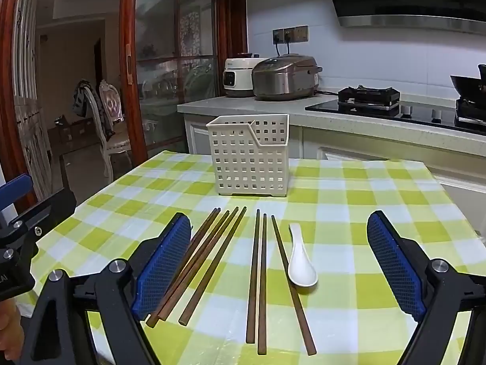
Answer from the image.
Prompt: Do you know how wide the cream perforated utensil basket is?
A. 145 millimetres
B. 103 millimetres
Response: A

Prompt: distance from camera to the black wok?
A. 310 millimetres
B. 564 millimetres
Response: B

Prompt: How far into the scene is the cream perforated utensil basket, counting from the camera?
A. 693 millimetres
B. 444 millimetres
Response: B

